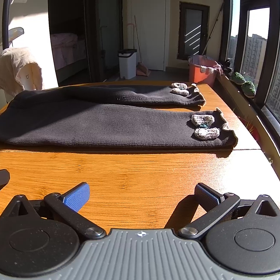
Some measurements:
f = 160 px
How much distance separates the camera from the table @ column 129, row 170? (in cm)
Roughly 17.8 cm.

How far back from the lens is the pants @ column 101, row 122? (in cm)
Roughly 24.1 cm.

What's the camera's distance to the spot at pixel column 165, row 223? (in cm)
Roughly 12.8 cm.

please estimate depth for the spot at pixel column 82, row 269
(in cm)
Roughly 3.4 cm.

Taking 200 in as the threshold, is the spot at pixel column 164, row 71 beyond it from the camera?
No.

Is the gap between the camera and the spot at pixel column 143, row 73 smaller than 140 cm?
No.

